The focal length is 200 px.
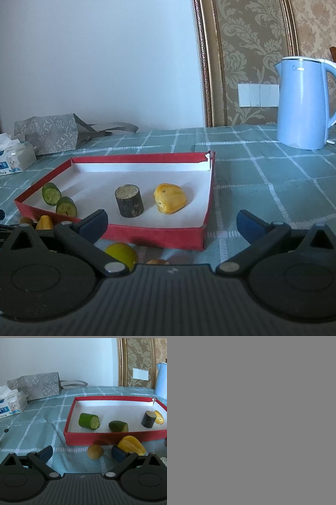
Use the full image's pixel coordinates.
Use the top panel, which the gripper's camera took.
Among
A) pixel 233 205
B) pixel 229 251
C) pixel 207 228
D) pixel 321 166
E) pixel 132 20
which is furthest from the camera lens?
pixel 132 20

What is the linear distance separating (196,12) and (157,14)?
0.190 meters

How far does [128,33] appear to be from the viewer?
0.676m

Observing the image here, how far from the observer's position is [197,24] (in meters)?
0.554

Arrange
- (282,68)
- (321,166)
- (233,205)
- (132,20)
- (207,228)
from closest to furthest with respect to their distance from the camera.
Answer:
(207,228) → (233,205) → (321,166) → (282,68) → (132,20)

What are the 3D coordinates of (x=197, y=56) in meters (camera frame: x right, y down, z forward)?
(0.119, -0.451, 0.698)

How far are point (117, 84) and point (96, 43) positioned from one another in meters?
0.228

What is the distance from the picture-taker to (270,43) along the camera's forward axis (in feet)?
1.828

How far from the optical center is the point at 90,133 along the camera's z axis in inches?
25.75

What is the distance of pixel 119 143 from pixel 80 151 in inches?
5.04

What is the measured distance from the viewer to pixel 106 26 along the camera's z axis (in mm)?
664

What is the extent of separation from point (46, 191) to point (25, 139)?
405 millimetres

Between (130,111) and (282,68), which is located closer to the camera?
(282,68)

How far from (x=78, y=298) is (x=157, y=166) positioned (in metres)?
0.336

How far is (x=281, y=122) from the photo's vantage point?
1.473 ft

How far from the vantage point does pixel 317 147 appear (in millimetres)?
388

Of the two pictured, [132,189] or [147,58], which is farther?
[147,58]

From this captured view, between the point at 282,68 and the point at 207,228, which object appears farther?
the point at 282,68

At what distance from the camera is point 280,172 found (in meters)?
0.324

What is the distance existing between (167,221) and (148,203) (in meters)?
0.052

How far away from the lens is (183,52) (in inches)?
27.36

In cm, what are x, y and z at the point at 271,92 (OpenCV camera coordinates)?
(39.8, -29.1, 63.7)

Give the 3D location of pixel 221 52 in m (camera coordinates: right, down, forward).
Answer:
(0.190, -0.415, 0.600)
